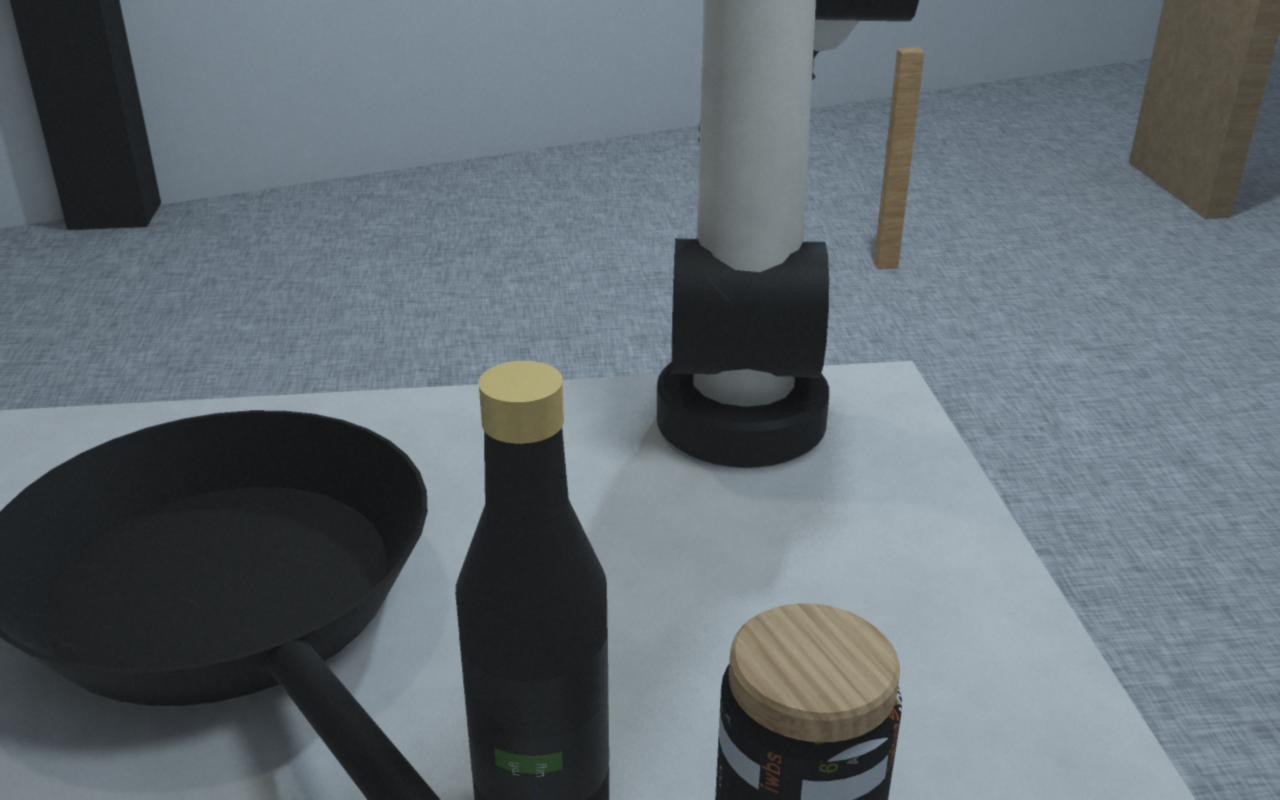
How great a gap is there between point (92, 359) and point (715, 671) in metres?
2.266

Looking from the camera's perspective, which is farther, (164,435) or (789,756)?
(164,435)

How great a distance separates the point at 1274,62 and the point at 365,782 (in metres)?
5.021

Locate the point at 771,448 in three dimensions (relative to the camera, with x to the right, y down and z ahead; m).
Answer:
(0.086, 0.032, 0.795)

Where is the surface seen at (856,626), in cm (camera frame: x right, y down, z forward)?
(8.7, 9.1, 48.8)

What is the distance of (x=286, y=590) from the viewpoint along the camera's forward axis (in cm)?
68.9

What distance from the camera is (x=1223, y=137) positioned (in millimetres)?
3146

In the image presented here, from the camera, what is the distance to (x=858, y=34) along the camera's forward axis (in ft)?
13.224

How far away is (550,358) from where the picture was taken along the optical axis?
8.427 feet

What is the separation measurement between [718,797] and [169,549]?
38.5cm

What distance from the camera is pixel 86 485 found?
2.398 ft

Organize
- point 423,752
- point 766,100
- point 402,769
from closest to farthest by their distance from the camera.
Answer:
point 402,769 → point 423,752 → point 766,100

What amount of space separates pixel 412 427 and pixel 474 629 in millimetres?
398

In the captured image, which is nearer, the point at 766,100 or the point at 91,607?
the point at 91,607

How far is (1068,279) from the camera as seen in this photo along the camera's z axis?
2.920m

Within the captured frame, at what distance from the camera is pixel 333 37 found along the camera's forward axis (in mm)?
3305

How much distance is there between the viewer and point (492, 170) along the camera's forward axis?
355.3 cm
